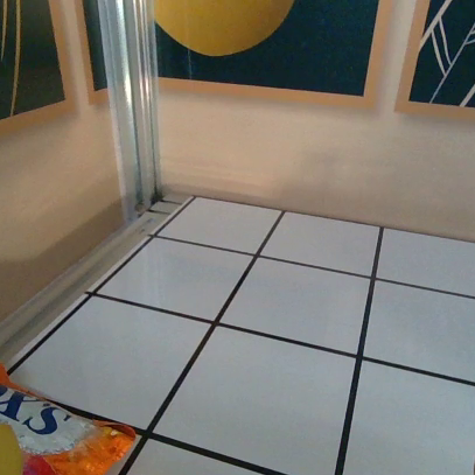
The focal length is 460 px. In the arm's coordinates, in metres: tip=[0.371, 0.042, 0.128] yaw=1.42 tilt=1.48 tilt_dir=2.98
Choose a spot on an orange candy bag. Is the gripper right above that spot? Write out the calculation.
Orange candy bag: at (9, 411)
Where the gripper would land: below the image
Offset right in the image ~ -0.104 m
Offset up in the image ~ 0.085 m
Image right, in the arm's axes = (cos(yaw), sin(yaw)) = (cos(1.42), sin(1.42)) = (0.150, 0.989)
Image up, in the arm's axes = (-sin(yaw), cos(yaw)) = (-0.989, 0.150)
Move = offset right * image right + offset up * image up = -0.104 * (0.150, 0.989) + 0.085 * (-0.989, 0.150) = (-0.100, -0.090) m
Goal = tip + move = (0.371, 0.042) + (-0.100, -0.090) = (0.271, -0.048) m
Distance to move = sqrt((-0.100)**2 + (-0.090)**2) = 0.135 m
Lined up (within 0.02 m)? 0.135 >= 0.02, so no
